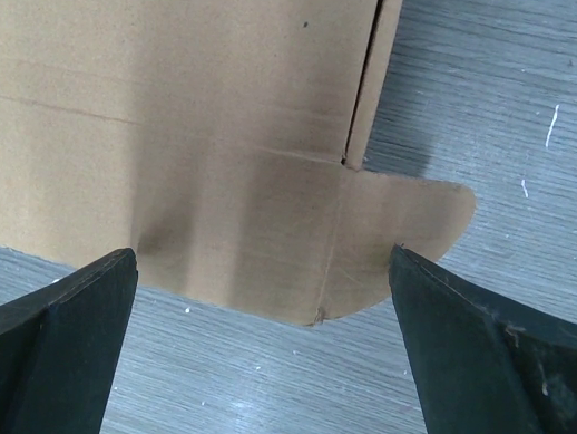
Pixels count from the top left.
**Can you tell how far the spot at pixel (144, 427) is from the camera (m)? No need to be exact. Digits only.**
0.27

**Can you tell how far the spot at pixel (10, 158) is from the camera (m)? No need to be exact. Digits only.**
0.15

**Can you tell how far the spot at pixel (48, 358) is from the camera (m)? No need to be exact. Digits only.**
0.09

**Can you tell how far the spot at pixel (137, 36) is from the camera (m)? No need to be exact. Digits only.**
0.13

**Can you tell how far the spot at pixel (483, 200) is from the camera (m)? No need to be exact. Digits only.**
0.19

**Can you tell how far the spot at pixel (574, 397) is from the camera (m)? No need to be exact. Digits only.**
0.06

